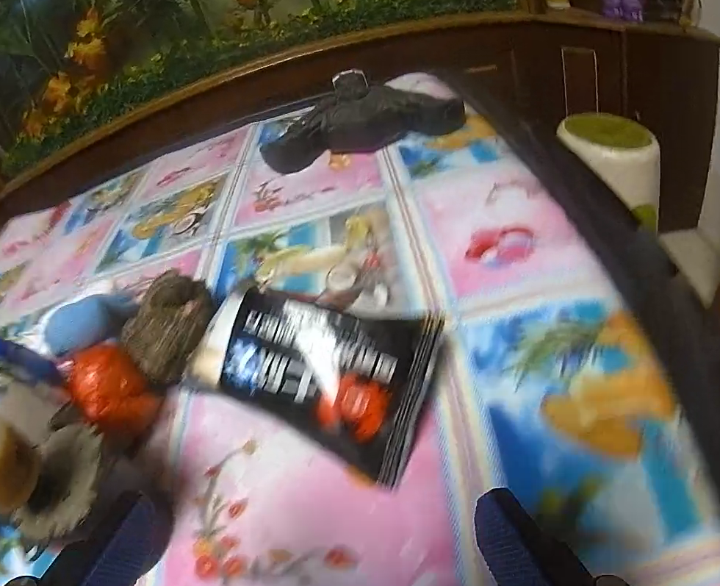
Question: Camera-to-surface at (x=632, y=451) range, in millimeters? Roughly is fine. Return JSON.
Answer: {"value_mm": 151}

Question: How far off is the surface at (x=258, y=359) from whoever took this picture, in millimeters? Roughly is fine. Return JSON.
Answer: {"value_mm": 196}

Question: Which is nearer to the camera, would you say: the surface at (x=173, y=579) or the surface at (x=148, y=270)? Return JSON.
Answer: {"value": "surface at (x=173, y=579)"}

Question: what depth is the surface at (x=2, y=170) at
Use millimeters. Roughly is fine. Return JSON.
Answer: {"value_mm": 1196}

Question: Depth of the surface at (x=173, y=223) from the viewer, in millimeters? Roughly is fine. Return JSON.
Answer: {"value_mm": 414}

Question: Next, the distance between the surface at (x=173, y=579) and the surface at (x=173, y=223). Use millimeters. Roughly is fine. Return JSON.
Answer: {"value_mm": 338}

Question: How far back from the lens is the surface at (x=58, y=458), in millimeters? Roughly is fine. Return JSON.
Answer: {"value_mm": 155}

